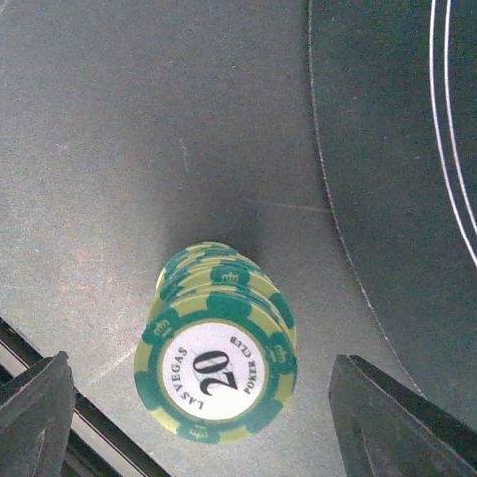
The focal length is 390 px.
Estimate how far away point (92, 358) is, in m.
0.170
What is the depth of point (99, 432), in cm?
17.7
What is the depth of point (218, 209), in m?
0.159
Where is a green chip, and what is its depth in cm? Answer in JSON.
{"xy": [216, 362], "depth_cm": 9.3}
